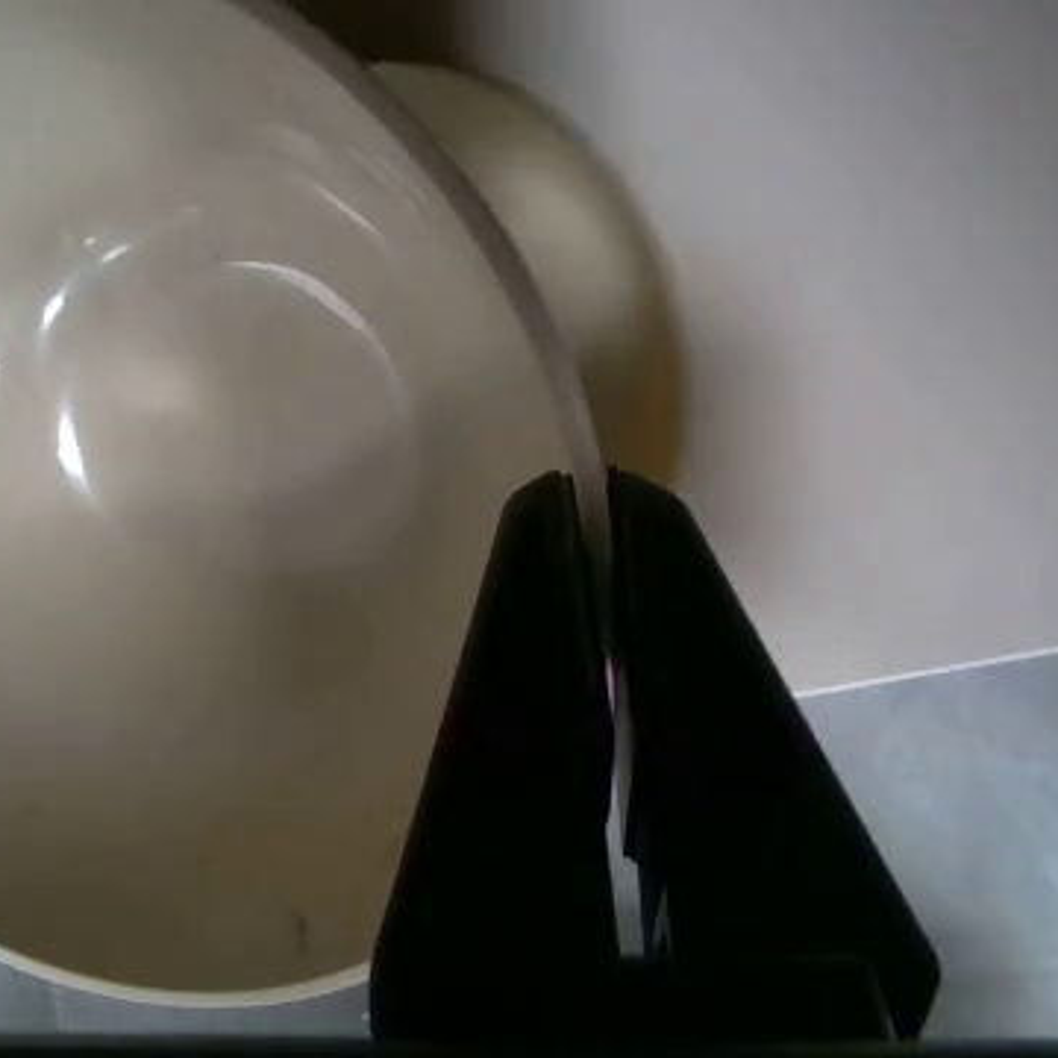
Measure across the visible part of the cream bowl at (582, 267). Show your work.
Real size ≈ 9.8 cm
Edges: (466, 71), (685, 440)
Size in pixels = √((685 - 466)² + (440 - 71)²) = 429 px
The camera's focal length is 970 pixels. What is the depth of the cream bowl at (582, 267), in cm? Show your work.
Depth = focal length × real size / size in pixels = 970 × 9.8 / 429 = 22.2 cm
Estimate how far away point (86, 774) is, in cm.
18.1
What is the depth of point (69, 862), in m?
0.172
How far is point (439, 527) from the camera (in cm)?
17.2
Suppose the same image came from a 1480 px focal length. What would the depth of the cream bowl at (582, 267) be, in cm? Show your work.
Depth = focal length × real size / size in pixels = 1480 × 9.8 / 429 = 33.8 cm
